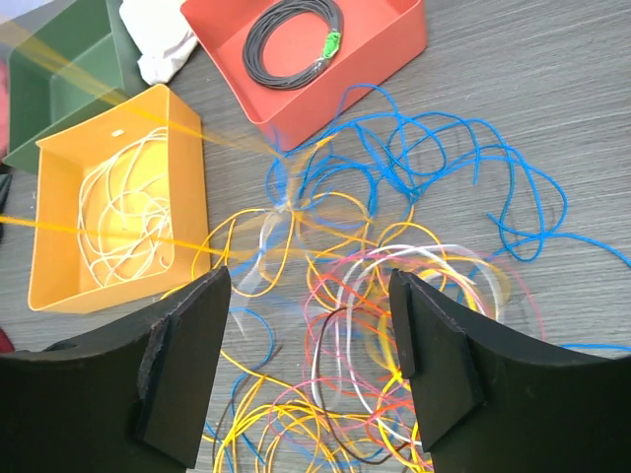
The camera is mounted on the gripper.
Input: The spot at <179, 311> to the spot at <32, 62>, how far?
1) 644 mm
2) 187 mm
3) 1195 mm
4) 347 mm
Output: 1) 644 mm
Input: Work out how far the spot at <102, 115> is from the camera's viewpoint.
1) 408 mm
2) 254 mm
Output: 1) 408 mm
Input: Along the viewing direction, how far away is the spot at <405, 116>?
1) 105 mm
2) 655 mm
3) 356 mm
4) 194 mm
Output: 3) 356 mm
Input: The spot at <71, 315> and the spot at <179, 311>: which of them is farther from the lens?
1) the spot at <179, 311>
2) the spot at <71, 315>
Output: 2) the spot at <71, 315>
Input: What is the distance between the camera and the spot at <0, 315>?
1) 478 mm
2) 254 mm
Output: 1) 478 mm
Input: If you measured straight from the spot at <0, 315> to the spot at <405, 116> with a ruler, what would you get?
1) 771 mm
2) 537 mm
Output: 2) 537 mm
